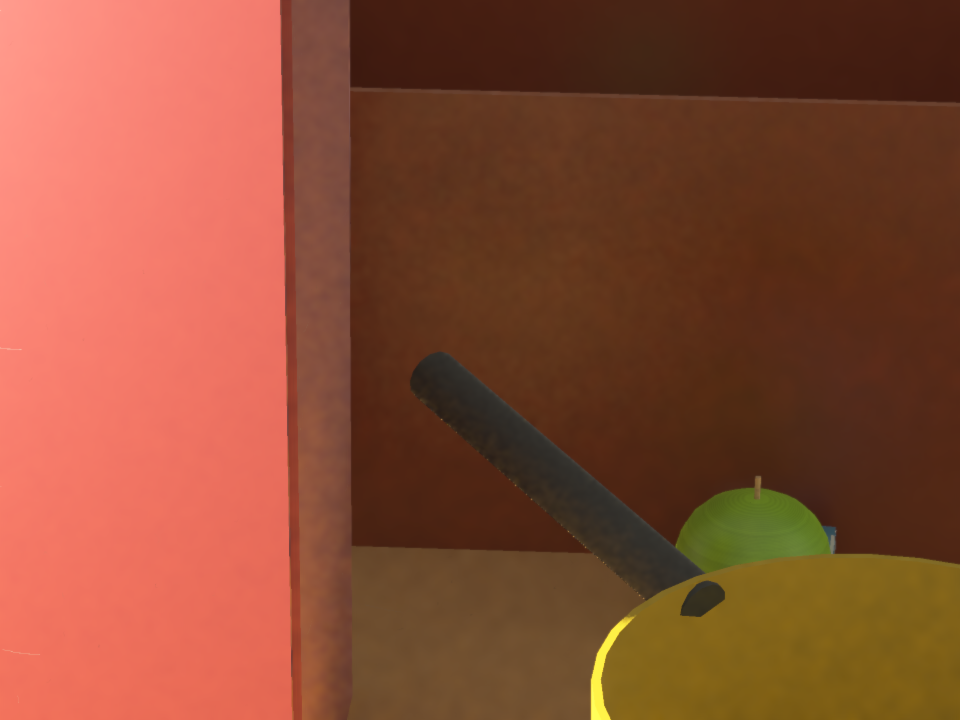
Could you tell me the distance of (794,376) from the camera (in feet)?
3.761

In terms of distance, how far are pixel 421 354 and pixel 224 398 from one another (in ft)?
1.024

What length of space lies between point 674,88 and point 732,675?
49.4 centimetres

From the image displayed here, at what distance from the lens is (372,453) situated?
1170mm

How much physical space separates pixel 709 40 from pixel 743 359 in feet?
0.871

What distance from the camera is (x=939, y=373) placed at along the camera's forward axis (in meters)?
1.143

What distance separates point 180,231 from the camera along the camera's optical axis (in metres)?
0.821

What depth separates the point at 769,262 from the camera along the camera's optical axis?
112.6 centimetres

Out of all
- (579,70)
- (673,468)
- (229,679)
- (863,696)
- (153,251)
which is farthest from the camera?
(579,70)

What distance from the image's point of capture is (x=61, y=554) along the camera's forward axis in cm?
87.0

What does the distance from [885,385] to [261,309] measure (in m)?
0.406

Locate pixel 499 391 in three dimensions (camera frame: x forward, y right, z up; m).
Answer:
(1.155, 0.009, -0.014)

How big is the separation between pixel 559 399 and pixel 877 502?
154 millimetres

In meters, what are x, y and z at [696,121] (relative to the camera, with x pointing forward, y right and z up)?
(1.102, 0.093, 0.103)

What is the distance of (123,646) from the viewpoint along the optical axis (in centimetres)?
88.2

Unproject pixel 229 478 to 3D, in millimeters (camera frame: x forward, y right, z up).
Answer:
(854, -84, -40)

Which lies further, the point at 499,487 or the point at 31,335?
the point at 499,487

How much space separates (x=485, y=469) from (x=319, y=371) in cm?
27.7

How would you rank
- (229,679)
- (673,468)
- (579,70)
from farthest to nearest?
(579,70)
(673,468)
(229,679)

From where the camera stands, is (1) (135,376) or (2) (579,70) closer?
(1) (135,376)

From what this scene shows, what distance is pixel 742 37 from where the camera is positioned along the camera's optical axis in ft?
4.423

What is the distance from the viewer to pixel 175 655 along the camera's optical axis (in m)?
0.882

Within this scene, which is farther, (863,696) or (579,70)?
(579,70)
